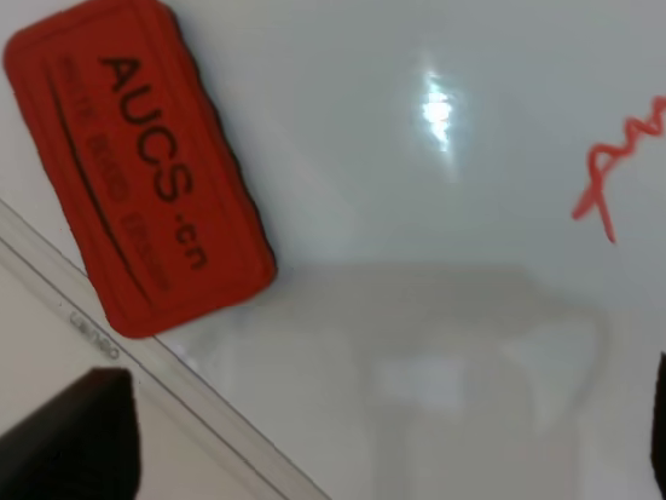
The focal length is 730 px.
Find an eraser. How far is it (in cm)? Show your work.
Position in the image: (142, 166)
Edge pixels: (75, 6), (201, 313)
Apparent size = √((201 - 75)² + (313 - 6)²) = 332 px
Actual size ≈ 10.8 cm
Distance = focal length × actual size / apparent size = 730 × 10.8 / 332 = 23.7 cm
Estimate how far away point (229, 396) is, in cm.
26.7
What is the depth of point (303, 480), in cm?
27.0
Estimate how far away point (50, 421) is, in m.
0.095
